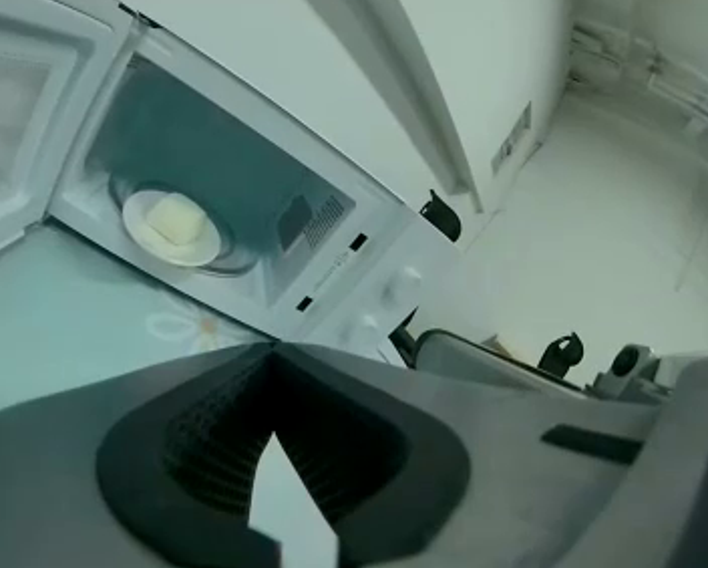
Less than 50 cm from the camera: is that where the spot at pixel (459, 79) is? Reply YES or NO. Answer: NO.
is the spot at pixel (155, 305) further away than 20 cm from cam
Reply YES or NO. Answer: YES.
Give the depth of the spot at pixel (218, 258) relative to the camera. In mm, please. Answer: Approximately 394 mm.
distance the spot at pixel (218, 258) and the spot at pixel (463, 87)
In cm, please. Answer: Approximately 118.8 cm.
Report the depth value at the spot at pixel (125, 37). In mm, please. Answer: Approximately 147 mm.
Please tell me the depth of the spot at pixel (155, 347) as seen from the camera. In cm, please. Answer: Approximately 27.5 cm.
